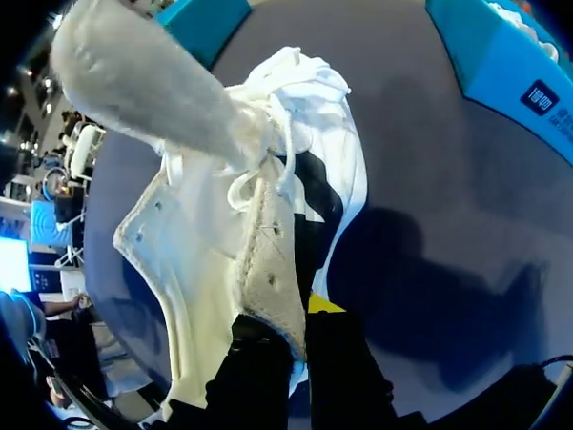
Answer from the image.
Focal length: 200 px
What distance is there between pixel (381, 73) and pixel (399, 324)?
A. 29 centimetres B. 57 centimetres C. 40 centimetres D. 81 centimetres
A
checking depth order, pixel (462, 198) or pixel (381, 73) nearer the camera?
A. pixel (381, 73) B. pixel (462, 198)
B
How long would a straight line from pixel (393, 81) to pixel (354, 291) be?
A. 42 centimetres B. 24 centimetres
B
Work out how far pixel (399, 324) is from the camera's viewpoint.
A. 27 centimetres B. 15 centimetres C. 9 centimetres D. 5 centimetres
B
Tell me if pixel (399, 250) is beyond 10 centimetres from the camera.
A. No B. Yes
B
